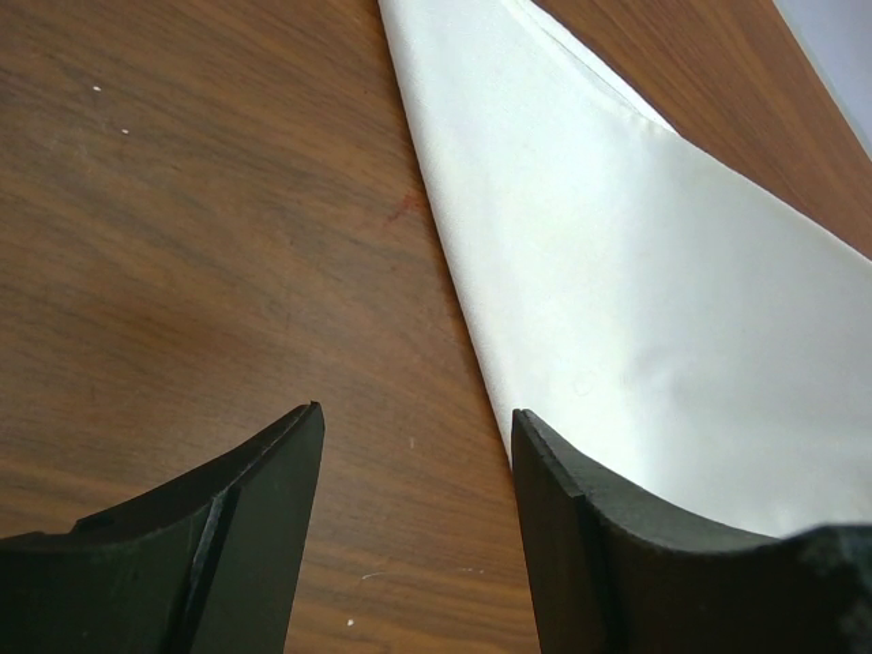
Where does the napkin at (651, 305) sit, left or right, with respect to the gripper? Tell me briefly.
Right, no doubt.
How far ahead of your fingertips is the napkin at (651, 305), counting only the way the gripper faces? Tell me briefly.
The napkin at (651, 305): 17.9 centimetres.
